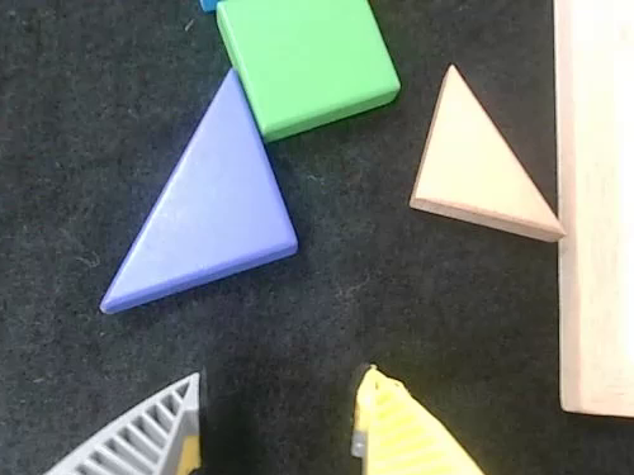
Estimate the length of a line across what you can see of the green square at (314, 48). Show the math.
Real span ≈ 3.5 cm
Edge pixels: (239, 74), (378, 28)
Span in pixels = sqrt((378 - 239)^2 + (74 - 28)^2) = 146 px
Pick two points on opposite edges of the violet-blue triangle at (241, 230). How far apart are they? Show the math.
Real span ≈ 3.3 cm
Edge pixels: (164, 188), (287, 256)
Span in pixels = sqrt((287 - 164)^2 + (256 - 188)^2) = 141 px
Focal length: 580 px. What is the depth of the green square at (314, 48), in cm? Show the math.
Depth = focal length * real span / span in pixels = 580 * 3.5 / 146 = 13.9 cm
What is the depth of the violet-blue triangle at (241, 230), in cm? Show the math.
Depth = focal length * real span / span in pixels = 580 * 3.3 / 141 = 13.6 cm
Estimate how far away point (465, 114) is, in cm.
13.7
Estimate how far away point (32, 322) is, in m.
0.142
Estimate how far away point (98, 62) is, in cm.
15.1
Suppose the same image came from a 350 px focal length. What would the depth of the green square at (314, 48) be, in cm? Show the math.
Depth = focal length * real span / span in pixels = 350 * 3.5 / 146 = 8.4 cm
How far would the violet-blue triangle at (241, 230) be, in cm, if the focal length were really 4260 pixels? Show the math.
Depth = focal length * real span / span in pixels = 4260 * 3.3 / 141 = 99.7 cm
